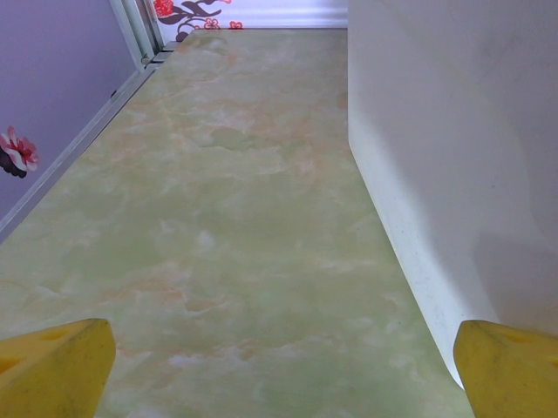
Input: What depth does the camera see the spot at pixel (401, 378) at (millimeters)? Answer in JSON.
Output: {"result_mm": 148}
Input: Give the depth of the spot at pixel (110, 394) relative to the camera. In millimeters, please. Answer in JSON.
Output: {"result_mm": 153}
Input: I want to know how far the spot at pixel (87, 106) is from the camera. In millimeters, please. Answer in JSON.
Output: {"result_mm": 374}
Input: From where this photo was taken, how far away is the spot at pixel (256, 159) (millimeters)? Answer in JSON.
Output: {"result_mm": 253}
